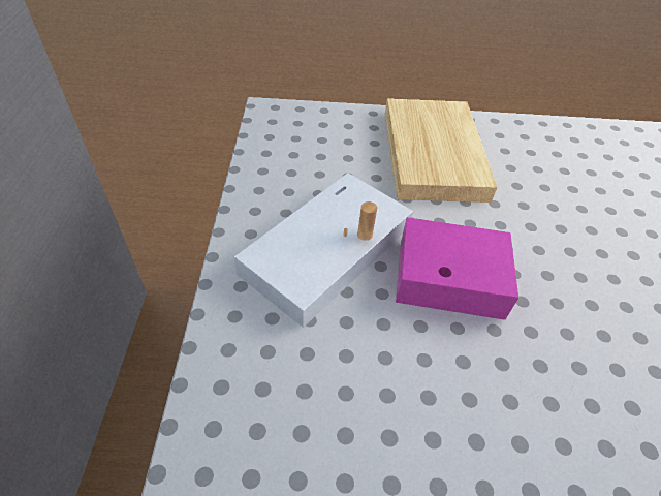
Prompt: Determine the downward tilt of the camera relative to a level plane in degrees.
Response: 49

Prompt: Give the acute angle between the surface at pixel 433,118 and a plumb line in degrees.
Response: 90

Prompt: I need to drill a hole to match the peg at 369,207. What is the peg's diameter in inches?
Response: 0.8

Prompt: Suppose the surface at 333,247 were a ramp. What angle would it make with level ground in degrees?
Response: 0

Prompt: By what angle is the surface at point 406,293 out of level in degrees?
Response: 90

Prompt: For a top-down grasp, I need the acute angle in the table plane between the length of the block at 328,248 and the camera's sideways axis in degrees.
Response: 49

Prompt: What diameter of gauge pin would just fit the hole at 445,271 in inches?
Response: 0.6

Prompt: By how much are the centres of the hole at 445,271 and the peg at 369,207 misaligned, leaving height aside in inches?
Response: 4.4

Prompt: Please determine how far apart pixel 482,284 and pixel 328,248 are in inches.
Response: 7.4

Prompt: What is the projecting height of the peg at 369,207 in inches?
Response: 1.9

